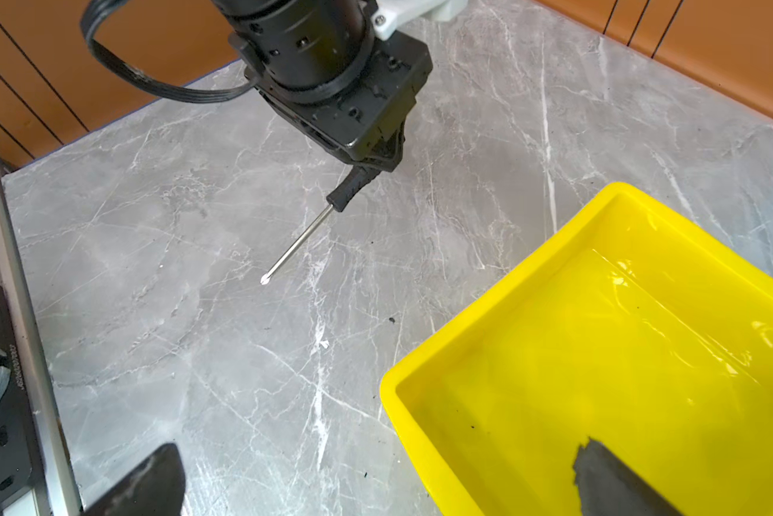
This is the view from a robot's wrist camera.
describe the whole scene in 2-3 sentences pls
A black robot arm reaches in from the top, holding a screwdriver with a dark handle over a grey marble-patterned surface. An empty yellow tray sits at the lower right, and two dark gripper fingertips show along the bottom edge. Orange-brown panels with dark lines are visible in the top corners.

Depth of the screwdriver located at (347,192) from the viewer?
29.1 cm

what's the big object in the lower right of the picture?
It's a shallow yellow tray.

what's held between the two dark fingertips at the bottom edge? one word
Nothing

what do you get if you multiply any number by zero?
Always zero

